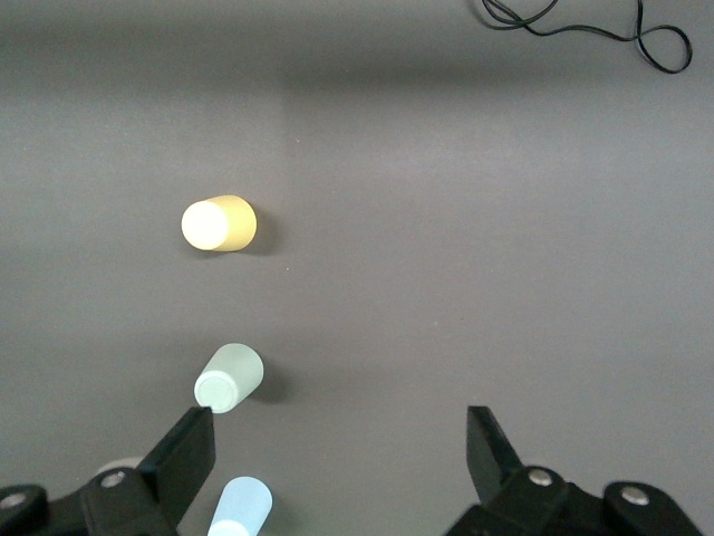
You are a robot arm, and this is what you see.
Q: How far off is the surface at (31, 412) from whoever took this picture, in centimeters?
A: Roughly 63.4 cm.
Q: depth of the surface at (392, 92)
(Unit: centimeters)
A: Roughly 55.7 cm.
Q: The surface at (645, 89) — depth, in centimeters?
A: Roughly 54.8 cm.
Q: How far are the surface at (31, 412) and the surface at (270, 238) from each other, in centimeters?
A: Roughly 44.7 cm.
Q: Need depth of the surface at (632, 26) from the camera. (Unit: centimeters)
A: Roughly 53.8 cm.
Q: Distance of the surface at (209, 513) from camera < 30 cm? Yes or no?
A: No.
